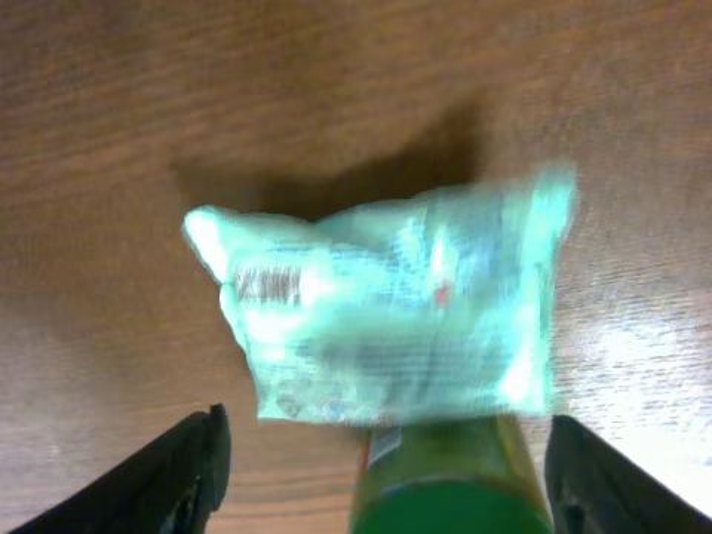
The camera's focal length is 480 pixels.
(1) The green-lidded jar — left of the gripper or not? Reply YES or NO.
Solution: NO
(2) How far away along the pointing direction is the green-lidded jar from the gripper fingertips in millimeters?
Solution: About 18 millimetres
